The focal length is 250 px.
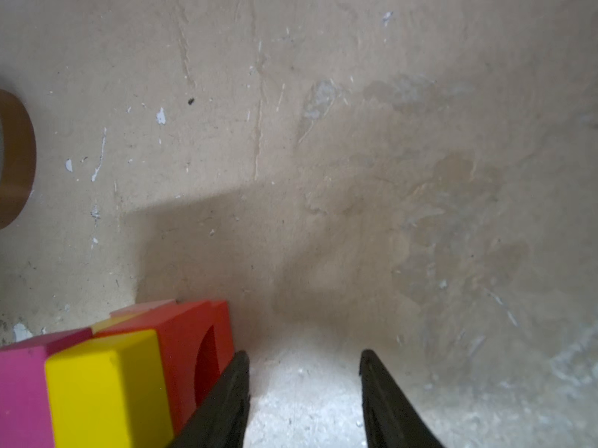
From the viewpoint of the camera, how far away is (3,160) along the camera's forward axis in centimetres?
15.1

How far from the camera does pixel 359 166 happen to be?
110 millimetres

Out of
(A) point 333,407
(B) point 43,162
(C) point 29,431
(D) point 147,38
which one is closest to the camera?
(C) point 29,431

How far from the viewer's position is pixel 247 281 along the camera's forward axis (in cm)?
12.4

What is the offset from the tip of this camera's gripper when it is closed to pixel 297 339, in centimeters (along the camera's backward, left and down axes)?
(-2.3, 0.1, 0.0)

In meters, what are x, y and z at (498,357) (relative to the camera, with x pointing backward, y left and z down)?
(-0.096, -0.076, 0.048)

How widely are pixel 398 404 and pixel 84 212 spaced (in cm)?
18.5

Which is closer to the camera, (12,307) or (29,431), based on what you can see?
(29,431)

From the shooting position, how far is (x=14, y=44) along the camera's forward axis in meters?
0.17

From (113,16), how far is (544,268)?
244 mm

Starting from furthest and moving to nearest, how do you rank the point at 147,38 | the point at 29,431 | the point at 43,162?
the point at 43,162
the point at 147,38
the point at 29,431

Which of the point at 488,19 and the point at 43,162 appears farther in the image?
the point at 43,162

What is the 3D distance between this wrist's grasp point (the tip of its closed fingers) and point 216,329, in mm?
42

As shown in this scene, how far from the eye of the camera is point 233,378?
0.260 ft

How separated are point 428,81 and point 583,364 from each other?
114 millimetres

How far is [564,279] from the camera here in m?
0.09

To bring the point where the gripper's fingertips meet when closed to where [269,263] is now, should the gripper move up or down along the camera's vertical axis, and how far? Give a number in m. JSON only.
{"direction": "up", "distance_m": 0.032}

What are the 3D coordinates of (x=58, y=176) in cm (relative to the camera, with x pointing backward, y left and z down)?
(-15.9, 15.0, -2.8)

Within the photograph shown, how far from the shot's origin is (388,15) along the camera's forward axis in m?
0.11

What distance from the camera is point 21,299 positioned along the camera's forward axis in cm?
16.8

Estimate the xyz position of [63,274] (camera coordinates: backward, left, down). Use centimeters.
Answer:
(-15.8, 14.5, 2.9)

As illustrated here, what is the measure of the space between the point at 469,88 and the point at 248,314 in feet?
0.43

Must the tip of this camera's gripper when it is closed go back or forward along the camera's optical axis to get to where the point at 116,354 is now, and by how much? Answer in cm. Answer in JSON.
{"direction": "back", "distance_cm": 2.3}

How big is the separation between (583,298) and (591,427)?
0.04m

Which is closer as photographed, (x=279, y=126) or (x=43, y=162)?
(x=279, y=126)

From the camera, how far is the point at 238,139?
12.6cm

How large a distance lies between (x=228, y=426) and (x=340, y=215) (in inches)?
3.14
